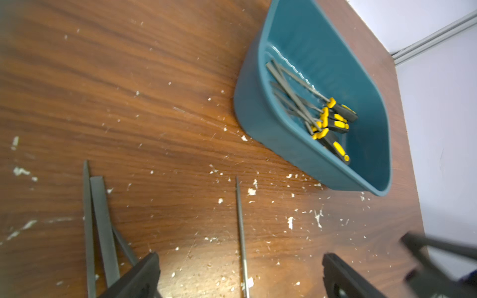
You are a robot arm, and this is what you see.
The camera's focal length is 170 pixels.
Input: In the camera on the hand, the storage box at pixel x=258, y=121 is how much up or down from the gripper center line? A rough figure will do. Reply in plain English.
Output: Approximately 5 cm up.
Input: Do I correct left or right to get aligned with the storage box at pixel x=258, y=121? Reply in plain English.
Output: My answer: right.
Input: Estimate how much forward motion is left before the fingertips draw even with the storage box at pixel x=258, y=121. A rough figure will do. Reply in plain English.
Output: I'd say 10 cm.
